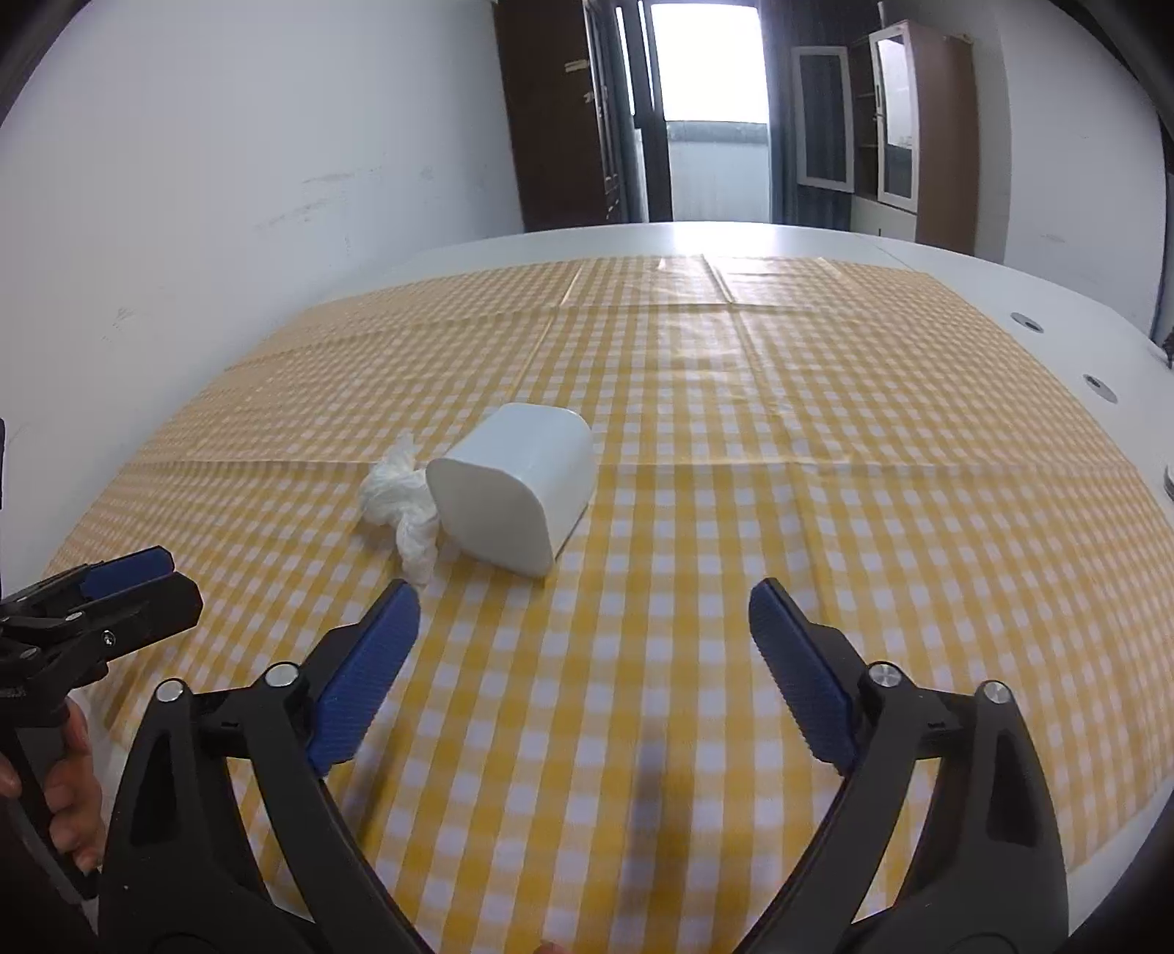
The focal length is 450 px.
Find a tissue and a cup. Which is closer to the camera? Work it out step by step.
Tissue: pixel (400, 506), depth ≈ 21.7 cm
Cup: pixel (516, 487), depth ≈ 17.6 cm
Depths: 17.6 < 21.7
Closer: cup
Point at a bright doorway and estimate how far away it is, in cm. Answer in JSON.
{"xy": [704, 111], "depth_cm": 245.6}
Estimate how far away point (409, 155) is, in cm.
109.8
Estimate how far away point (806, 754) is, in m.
0.127
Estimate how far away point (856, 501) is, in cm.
21.8
